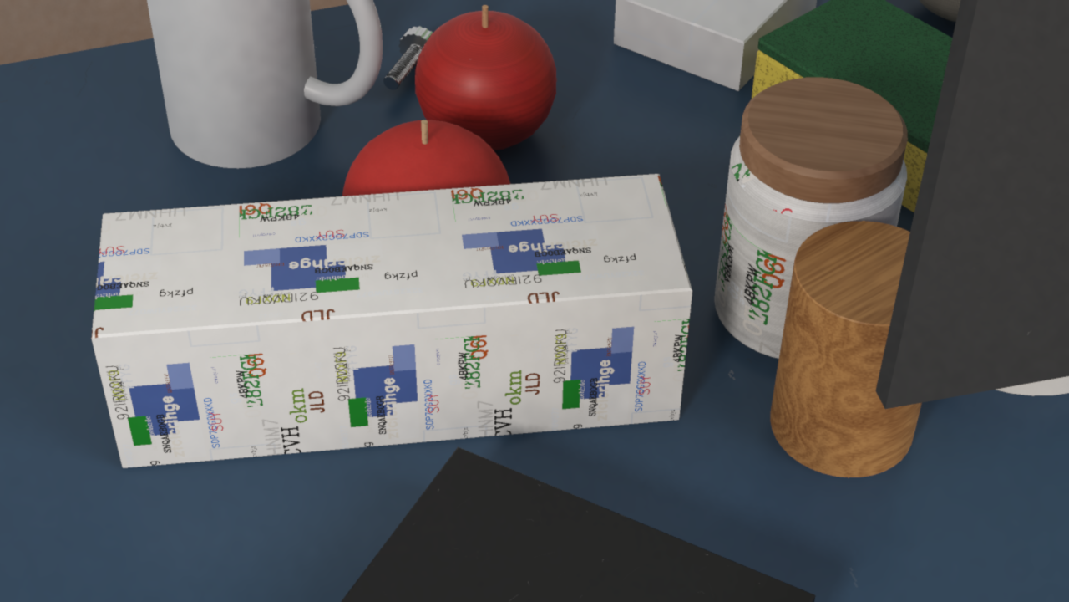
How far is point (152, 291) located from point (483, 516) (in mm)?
142

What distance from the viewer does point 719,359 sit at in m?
0.670

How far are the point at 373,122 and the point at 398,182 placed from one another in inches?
5.15

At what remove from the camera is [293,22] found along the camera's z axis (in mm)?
721

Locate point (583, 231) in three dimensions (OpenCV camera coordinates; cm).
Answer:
(1.8, -2.6, 62.0)

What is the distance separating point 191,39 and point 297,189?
0.081 meters

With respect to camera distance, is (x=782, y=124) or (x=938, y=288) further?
(x=782, y=124)

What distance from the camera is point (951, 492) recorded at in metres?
0.622

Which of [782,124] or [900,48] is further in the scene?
[900,48]

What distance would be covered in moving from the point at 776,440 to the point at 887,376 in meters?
0.123

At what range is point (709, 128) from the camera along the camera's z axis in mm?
779

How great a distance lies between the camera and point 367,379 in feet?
1.997

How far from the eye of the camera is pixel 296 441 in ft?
2.056

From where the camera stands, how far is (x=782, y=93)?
0.635m

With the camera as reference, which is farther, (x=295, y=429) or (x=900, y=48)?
(x=900, y=48)

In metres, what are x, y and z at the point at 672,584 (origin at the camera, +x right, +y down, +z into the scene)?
(0.045, 0.093, 0.553)

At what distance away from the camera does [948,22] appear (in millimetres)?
844
